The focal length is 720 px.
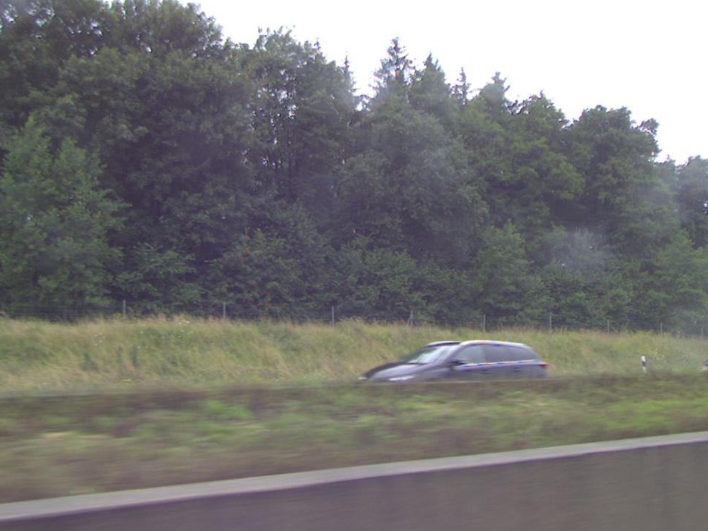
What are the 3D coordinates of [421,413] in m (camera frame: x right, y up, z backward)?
(0.42, -0.89, -4.52)

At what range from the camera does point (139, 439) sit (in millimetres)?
3518

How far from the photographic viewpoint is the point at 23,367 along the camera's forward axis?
12962mm

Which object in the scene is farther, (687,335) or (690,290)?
(690,290)

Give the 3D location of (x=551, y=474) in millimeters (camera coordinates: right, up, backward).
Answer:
(917, -941, -3408)

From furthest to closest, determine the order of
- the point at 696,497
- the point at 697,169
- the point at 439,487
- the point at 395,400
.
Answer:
the point at 697,169 → the point at 395,400 → the point at 696,497 → the point at 439,487

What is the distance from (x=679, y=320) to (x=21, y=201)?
50123 millimetres

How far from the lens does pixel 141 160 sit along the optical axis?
43.0 m

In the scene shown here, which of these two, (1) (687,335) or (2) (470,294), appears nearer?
(1) (687,335)

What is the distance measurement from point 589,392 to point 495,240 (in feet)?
155

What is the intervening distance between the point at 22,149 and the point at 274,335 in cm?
1666

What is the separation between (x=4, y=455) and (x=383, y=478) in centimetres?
170

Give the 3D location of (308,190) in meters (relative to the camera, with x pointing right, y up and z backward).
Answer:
(-3.37, 5.11, -52.10)

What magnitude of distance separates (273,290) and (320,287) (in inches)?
139

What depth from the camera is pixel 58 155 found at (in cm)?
3622

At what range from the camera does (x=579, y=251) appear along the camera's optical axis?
59085mm

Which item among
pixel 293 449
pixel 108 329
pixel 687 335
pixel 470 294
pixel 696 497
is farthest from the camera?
pixel 470 294

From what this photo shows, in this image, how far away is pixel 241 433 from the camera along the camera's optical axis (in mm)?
3808

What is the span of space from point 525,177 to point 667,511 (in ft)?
196

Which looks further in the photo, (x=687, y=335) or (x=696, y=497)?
(x=687, y=335)

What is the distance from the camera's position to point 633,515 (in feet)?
12.3

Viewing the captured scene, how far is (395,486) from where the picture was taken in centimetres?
293

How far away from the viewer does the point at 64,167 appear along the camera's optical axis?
122 ft
